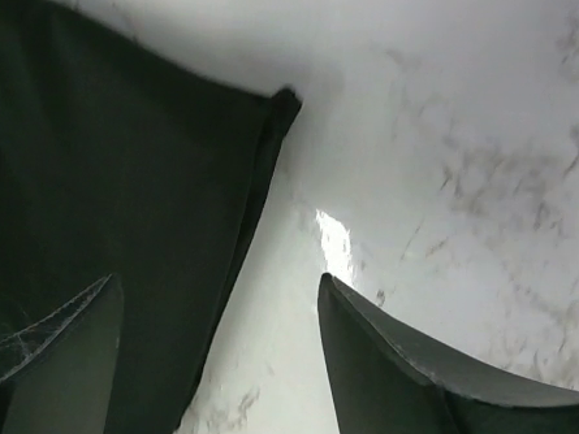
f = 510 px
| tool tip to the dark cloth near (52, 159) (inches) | 4.8 |
